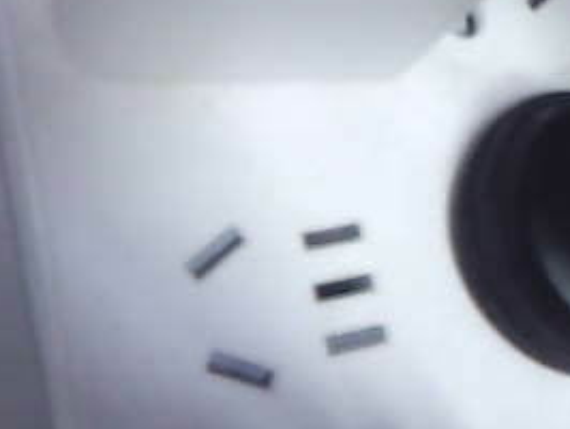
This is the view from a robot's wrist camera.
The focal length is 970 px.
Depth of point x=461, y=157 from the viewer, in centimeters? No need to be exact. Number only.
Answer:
12
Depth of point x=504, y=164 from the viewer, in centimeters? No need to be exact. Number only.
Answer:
11
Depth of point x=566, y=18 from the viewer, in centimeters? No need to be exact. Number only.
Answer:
13
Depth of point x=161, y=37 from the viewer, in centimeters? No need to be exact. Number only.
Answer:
10
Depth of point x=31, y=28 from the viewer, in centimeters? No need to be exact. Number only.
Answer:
11
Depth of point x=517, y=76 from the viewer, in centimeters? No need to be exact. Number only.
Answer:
12
